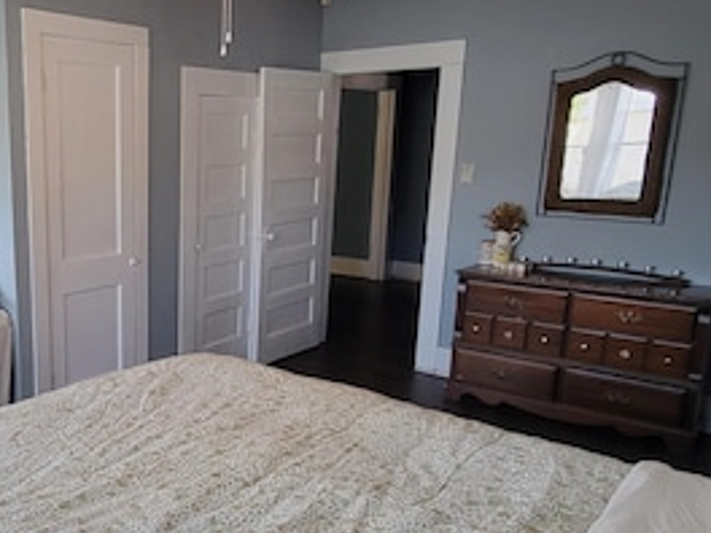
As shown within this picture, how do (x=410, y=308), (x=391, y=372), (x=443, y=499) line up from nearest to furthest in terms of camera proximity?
(x=443, y=499) → (x=391, y=372) → (x=410, y=308)

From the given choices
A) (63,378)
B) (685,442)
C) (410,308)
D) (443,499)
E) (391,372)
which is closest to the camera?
(443,499)

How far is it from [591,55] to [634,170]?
68 centimetres

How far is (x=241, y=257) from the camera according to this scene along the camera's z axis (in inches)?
181

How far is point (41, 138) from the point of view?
309cm

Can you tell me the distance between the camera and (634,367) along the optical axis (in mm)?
4065

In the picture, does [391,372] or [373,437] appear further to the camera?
[391,372]

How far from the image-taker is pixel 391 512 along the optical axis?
1658 mm

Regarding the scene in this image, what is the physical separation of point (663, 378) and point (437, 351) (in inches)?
53.2

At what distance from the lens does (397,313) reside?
21.6ft

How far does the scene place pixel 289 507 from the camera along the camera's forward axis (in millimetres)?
1623

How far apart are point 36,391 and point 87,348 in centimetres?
38

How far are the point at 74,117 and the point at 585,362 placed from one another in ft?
9.53

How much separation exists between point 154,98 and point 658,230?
279 centimetres

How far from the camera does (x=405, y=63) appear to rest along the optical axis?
4.92 m

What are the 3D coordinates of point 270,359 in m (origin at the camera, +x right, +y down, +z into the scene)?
(-0.62, 0.65, 4.90)

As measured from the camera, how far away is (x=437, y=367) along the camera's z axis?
4.98m

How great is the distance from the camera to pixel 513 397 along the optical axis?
4.33m

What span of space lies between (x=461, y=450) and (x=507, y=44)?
322 centimetres

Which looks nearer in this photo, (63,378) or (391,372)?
(63,378)

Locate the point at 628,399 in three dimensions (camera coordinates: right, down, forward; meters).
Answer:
(1.28, 0.69, 4.08)

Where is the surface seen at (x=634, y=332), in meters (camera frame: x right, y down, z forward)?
(1.29, 0.35, 4.05)
